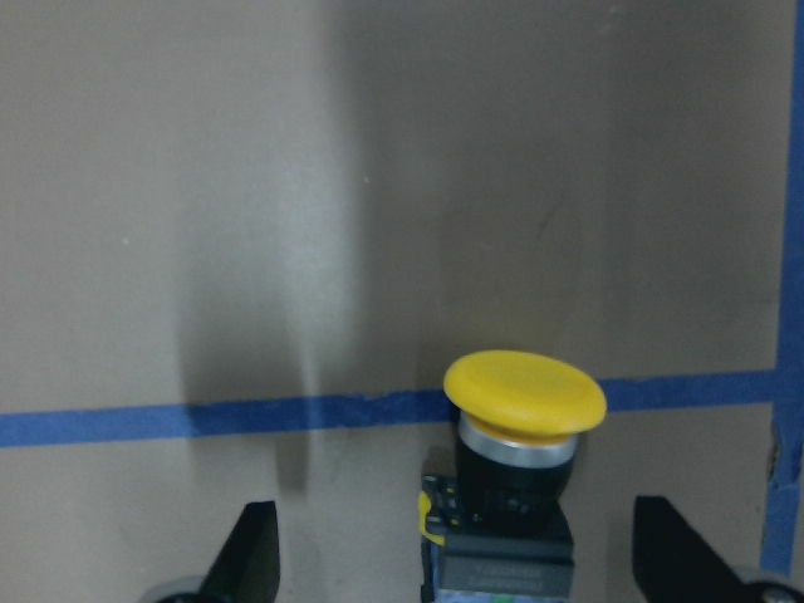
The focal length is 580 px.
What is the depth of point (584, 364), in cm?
16.3
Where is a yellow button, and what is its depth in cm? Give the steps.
Pixel: (525, 395)
Edges: (445, 376), (604, 411)
Size in pixels = √((604 − 445)² + (411 − 376)²) = 163 px
Real size ≈ 3.9 cm
Distance = focal length × real size / size in pixels = 580 × 3.9 / 163 = 13.9 cm
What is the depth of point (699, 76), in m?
0.149
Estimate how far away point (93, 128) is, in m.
0.147
